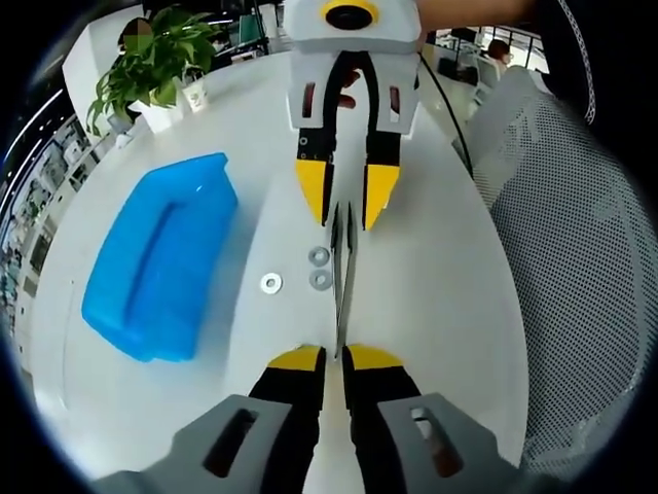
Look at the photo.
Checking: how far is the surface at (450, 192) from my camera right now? ~18.7 centimetres
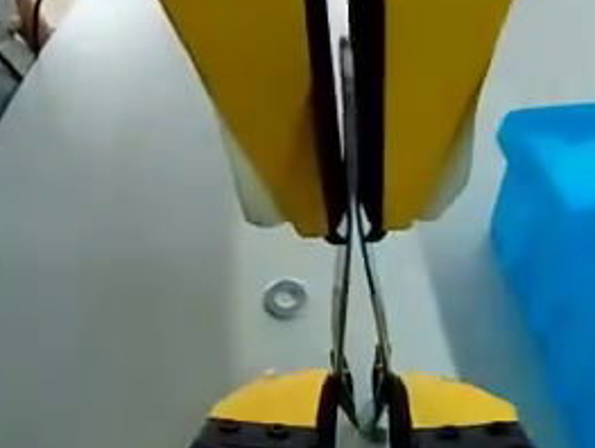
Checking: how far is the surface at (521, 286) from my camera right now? ~14.9 centimetres
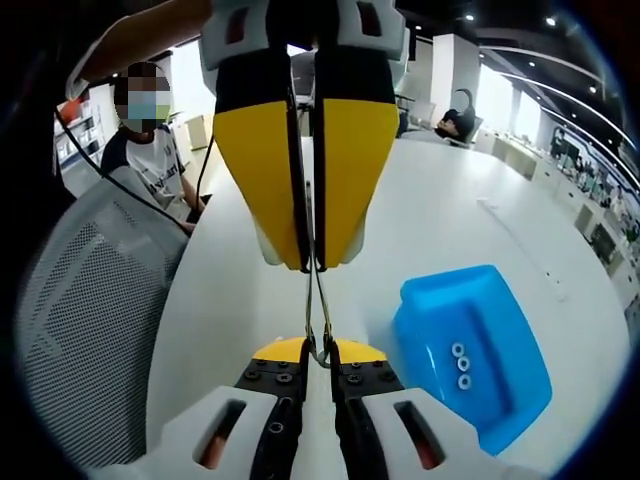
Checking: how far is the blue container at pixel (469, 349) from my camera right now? ~15.4 centimetres
